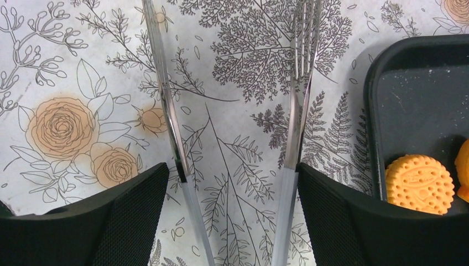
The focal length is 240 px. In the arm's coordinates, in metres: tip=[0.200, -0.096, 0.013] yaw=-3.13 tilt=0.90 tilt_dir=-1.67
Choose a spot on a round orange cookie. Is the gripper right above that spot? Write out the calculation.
Round orange cookie: pixel (419, 181)
Where the gripper would land: (230, 164)
Error right in the picture ≈ 0.127 m
Error up in the picture ≈ -0.012 m
Picture right, in the arm's axes = (cos(yaw), sin(yaw)) = (cos(-3.13), sin(-3.13)) = (-1.000, -0.012)
Picture up, in the arm's axes = (-sin(yaw), cos(yaw)) = (0.012, -1.000)
Move = error right · picture right + error up · picture up = 0.127 · (-1.000, -0.012) + (-0.012) · (0.012, -1.000) = (-0.127, 0.010) m
Target = tip + move = (0.200, -0.096) + (-0.127, 0.010) = (0.073, -0.086) m
Distance to move = √((-0.127)² + 0.010²) = 0.127 m
Lined up (within 0.02 m)? 0.127 ≥ 0.02, so no
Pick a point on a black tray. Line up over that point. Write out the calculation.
Black tray: pixel (416, 92)
Where the gripper would land: (230, 164)
Error right in the picture ≈ 0.138 m
Error up in the picture ≈ 0.050 m
Picture right, in the arm's axes = (cos(yaw), sin(yaw)) = (cos(-3.13), sin(-3.13)) = (-1.000, -0.012)
Picture up, in the arm's axes = (-sin(yaw), cos(yaw)) = (0.012, -1.000)
Move = error right · picture right + error up · picture up = 0.138 · (-1.000, -0.012) + 0.050 · (0.012, -1.000) = (-0.137, -0.052) m
Target = tip + move = (0.200, -0.096) + (-0.137, -0.052) = (0.063, -0.148) m
Distance to move = √((-0.137)² + (-0.052)²) = 0.147 m
Lined up already (within 0.02 m)? 0.147 ≥ 0.02, so no
